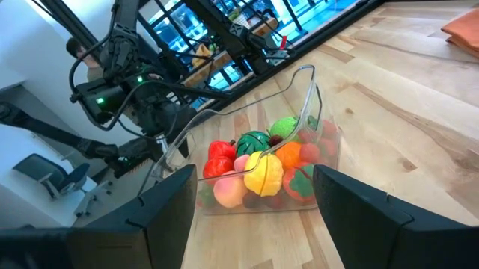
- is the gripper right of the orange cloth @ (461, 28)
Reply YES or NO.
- NO
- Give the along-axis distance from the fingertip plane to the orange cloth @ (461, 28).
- 268 mm
